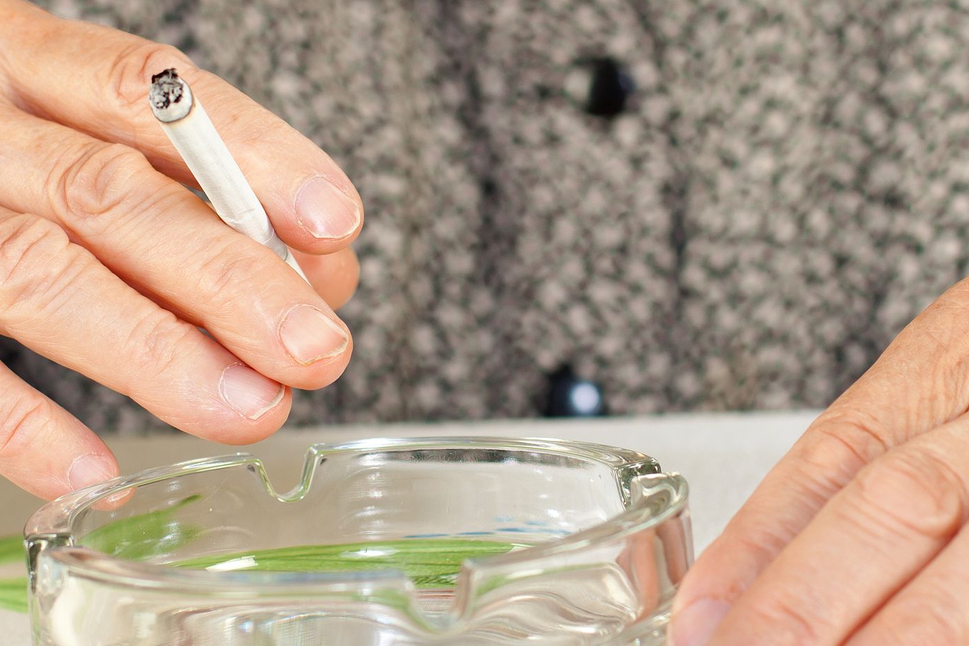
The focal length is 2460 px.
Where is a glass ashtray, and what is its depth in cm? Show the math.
Pixel: (363, 602)
Edges: (33, 626), (680, 579)
Apparent size = √((680 - 33)² + (626 - 579)²) = 649 px
Real size ≈ 11.2 cm
Depth = focal length × real size / apparent size = 2460 × 11.2 / 649 = 42.5 cm
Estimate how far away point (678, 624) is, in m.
0.426
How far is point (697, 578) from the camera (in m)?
0.431
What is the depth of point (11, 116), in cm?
52.1
